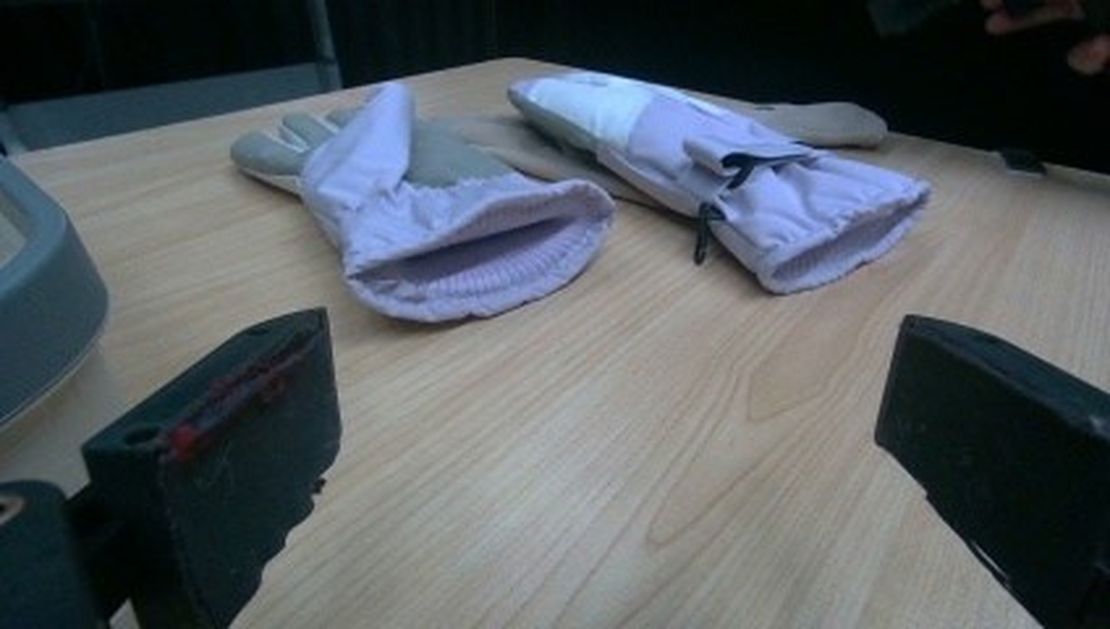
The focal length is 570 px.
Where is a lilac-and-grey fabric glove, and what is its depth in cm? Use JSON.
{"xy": [807, 210], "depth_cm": 24.4}
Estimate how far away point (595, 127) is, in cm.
31.5
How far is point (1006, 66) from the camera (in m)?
0.418
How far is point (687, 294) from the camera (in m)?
0.246
